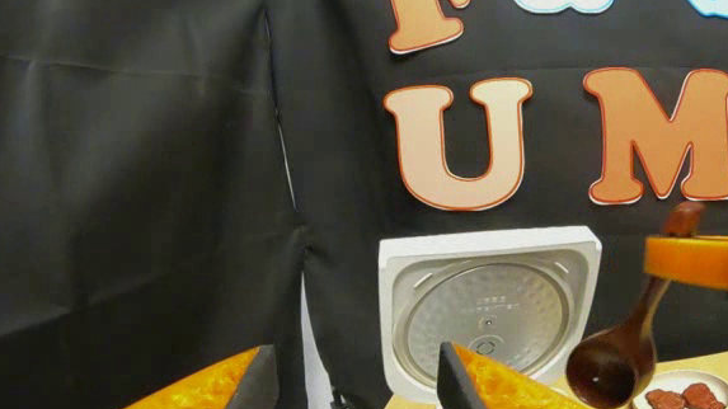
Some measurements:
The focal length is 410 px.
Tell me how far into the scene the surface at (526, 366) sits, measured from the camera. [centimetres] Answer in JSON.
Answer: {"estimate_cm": 42.4}
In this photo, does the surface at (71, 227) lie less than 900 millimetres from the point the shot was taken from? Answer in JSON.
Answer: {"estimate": true}
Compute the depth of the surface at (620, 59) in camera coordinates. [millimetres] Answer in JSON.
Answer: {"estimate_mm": 696}
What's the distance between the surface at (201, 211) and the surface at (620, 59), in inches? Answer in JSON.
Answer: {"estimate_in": 36.9}
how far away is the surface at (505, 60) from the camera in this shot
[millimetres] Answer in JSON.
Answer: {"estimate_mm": 805}
